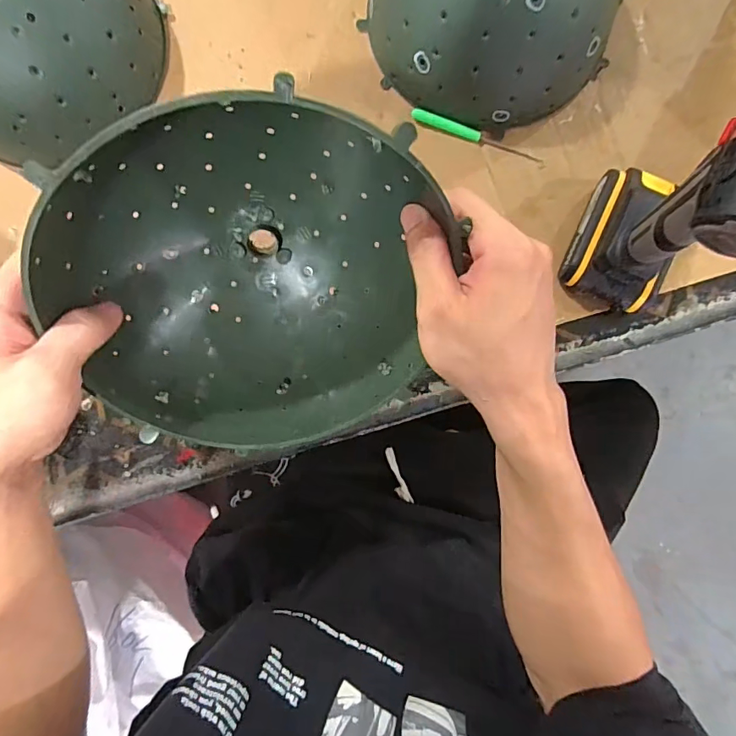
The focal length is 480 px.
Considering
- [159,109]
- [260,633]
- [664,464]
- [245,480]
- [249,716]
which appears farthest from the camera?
[664,464]

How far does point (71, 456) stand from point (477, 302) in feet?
1.26

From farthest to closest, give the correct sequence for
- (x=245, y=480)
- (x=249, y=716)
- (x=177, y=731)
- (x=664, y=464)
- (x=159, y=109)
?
(x=664, y=464), (x=245, y=480), (x=249, y=716), (x=177, y=731), (x=159, y=109)

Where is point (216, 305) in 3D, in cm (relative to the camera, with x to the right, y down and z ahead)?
(-10.9, -4.5, 34.3)

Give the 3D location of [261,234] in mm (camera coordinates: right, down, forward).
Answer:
(-74, -92, 330)

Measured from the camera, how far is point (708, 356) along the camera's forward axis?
112.5 cm

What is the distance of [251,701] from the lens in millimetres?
299

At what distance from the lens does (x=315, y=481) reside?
47.4 centimetres

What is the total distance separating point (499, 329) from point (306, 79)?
0.33 m

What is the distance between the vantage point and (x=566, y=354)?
41.3 cm

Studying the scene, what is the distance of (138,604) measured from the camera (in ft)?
2.04

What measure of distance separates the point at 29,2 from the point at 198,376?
0.30m

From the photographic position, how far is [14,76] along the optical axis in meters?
0.36

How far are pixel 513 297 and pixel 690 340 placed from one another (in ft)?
3.70

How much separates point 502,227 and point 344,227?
121 mm

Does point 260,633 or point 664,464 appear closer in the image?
point 260,633

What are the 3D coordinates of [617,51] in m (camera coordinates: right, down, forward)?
(0.225, -0.287, 0.430)

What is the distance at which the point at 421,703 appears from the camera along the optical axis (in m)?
0.35

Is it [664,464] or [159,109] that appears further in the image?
[664,464]

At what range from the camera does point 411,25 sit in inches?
14.66

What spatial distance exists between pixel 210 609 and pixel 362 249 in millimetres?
345

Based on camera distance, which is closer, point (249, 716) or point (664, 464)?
point (249, 716)

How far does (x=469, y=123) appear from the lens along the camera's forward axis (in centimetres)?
41.5
